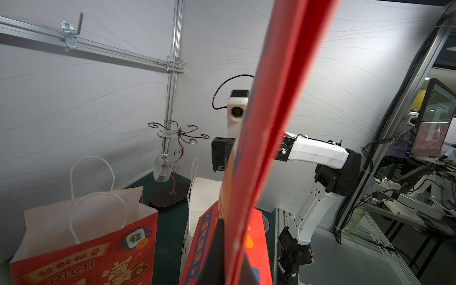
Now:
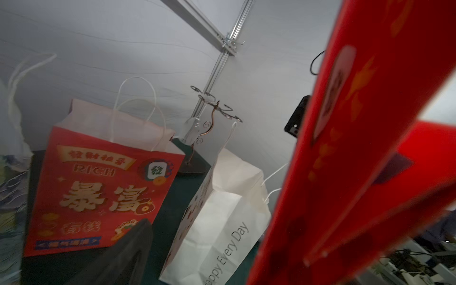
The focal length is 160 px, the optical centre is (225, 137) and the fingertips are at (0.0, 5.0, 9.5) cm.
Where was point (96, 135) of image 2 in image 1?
[59, 247]
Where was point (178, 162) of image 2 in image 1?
[154, 220]
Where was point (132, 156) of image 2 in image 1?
[105, 241]
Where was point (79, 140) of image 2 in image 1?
[43, 260]
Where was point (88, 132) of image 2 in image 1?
[50, 249]
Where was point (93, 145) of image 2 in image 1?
[60, 256]
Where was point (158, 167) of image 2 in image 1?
[135, 235]
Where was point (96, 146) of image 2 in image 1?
[63, 255]
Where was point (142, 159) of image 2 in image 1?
[116, 238]
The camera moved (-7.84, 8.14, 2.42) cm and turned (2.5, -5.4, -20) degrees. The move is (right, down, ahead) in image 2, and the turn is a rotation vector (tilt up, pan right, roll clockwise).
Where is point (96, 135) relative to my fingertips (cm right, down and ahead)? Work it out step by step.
Match in image 1: (59, 247)
Lens distortion: small, but non-square pixels can throw off triangulation
Depth ≈ 25.1 cm
Right of the camera = (x - centre x) * depth / focal length = (96 - 225) * 25.1 / 160 = -20.2 cm
Down from the camera = (y - centre y) * depth / focal length = (135 - 137) * 25.1 / 160 = -0.3 cm
From the fingertips = (right, down, depth) - fingertips = (-20.2, -0.3, 25.1) - (0.0, 5.0, 9.5) = (-20.2, -5.3, 15.6) cm
Between the fingers? no
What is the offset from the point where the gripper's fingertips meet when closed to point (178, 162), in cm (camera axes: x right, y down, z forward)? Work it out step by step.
Match in image 1: (154, 220)
Lens distortion: small, but non-square pixels can throw off triangulation
Depth ≈ 34.1 cm
Right of the camera ≈ -9.9 cm
Down from the camera ≈ 4.9 cm
From the fingertips = (right, down, depth) - fingertips = (-9.9, 4.9, 34.1) - (0.0, 5.0, 9.5) = (-9.9, -0.1, 24.6) cm
Between the fingers? no
